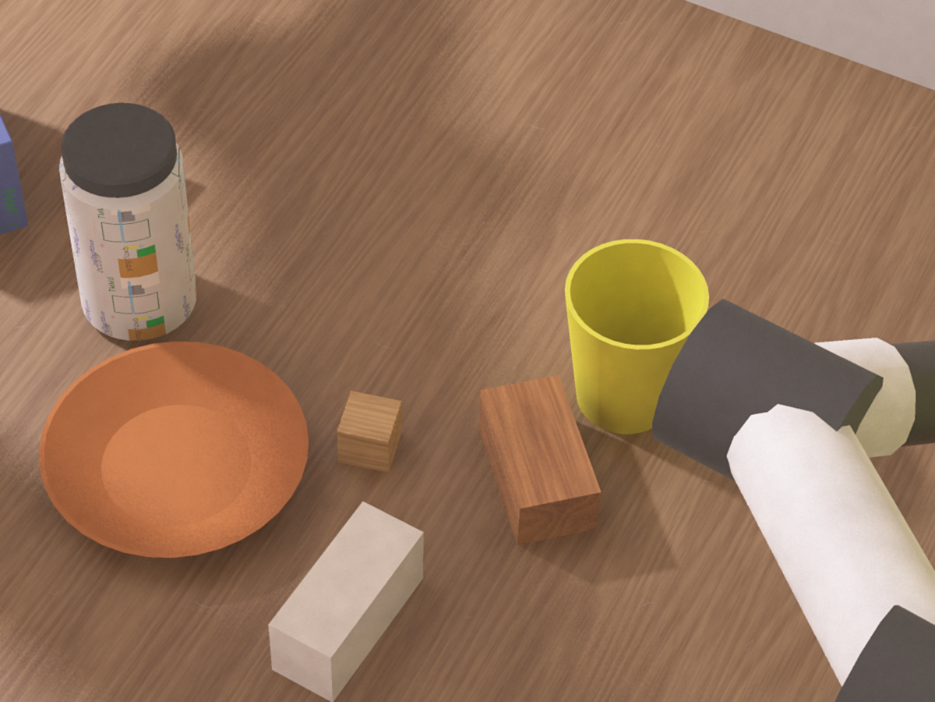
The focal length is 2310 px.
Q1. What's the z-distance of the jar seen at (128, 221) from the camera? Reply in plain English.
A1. Looking through the camera, the jar seen at (128, 221) is about 4.5 feet away.

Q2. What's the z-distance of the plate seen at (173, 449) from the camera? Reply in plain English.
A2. The plate seen at (173, 449) is at a depth of 4.6 feet.

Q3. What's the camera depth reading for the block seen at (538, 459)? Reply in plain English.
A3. Along the camera's viewing axis, the block seen at (538, 459) is 4.5 feet out.

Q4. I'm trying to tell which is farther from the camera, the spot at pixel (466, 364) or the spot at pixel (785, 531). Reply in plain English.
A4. Given the spot at pixel (466, 364) and the spot at pixel (785, 531), the farther one from the lens is the spot at pixel (466, 364).

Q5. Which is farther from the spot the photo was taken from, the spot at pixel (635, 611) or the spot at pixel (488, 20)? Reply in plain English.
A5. Of the spot at pixel (635, 611) and the spot at pixel (488, 20), the more distant from the viewpoint is the spot at pixel (488, 20).

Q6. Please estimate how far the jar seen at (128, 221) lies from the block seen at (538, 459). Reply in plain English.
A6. Measured point to point, the jar seen at (128, 221) and the block seen at (538, 459) are 0.9 feet apart.

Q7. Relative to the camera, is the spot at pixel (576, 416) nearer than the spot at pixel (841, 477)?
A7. no

